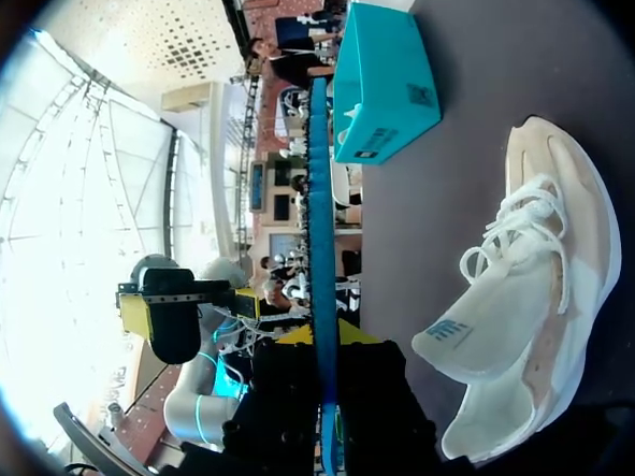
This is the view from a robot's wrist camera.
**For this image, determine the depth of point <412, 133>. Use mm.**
Approximately 379 millimetres.

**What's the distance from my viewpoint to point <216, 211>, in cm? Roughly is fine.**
The depth is 743 centimetres.

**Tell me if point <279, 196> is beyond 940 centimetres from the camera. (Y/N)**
N.

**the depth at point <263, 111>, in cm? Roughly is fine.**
Close to 652 centimetres.

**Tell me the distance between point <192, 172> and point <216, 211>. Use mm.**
Straight line: 1761 millimetres.

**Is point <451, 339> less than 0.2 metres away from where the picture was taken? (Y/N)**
Y.

